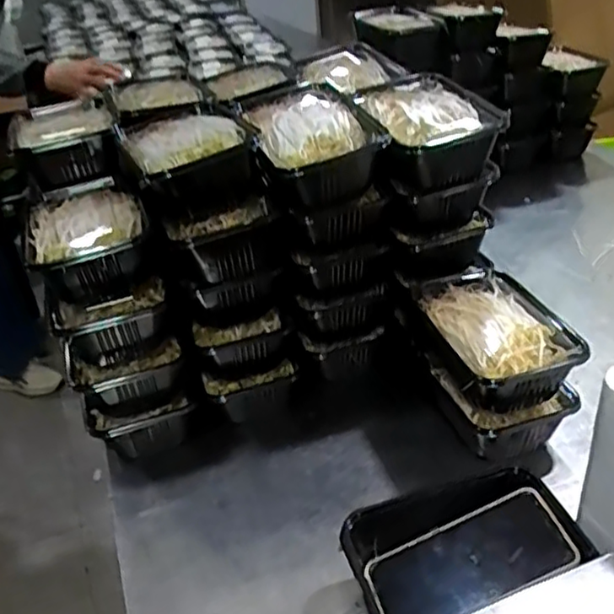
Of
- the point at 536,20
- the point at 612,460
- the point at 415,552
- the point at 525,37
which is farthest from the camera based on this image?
the point at 536,20

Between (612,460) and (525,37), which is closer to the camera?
(612,460)

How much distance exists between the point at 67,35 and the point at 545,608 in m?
1.772

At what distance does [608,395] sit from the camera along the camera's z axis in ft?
1.550

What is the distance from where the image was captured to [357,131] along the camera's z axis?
2.090 ft

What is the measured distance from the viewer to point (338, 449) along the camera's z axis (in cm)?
69.8

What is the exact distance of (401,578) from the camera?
544mm

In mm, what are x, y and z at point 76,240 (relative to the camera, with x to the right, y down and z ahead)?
(-215, -62, 603)

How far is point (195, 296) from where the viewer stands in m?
0.655

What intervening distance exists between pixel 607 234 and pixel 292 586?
2.515 ft

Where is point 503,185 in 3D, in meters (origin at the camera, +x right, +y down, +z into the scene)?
(0.400, -0.247, 1.323)

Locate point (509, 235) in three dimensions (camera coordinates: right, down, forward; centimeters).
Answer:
(33.2, -11.6, 105.9)

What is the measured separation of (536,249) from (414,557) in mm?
619

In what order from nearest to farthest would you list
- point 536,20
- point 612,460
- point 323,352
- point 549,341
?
1. point 612,460
2. point 549,341
3. point 323,352
4. point 536,20

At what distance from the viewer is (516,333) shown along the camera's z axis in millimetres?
630

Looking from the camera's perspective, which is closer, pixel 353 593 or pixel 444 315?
pixel 353 593

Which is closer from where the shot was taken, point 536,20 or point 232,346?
point 232,346

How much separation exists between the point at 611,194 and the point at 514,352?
0.685m

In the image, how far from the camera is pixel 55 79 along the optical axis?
1.131 metres

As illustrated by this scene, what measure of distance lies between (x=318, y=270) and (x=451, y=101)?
23.3 cm

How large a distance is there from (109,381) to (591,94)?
1060 millimetres

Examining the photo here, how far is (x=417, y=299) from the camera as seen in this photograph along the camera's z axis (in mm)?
701

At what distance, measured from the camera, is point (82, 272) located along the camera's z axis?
59.9 cm
